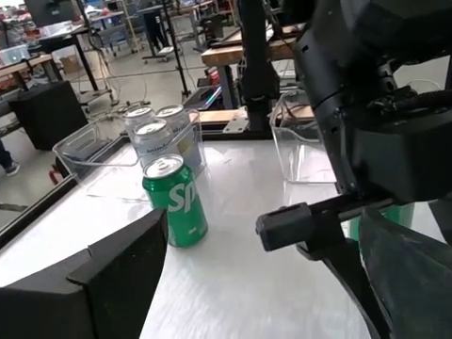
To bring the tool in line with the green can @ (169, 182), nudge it left.
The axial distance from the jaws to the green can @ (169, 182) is 0.25 metres.
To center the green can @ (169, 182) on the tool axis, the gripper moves 0.09 metres left and 0.08 metres down.
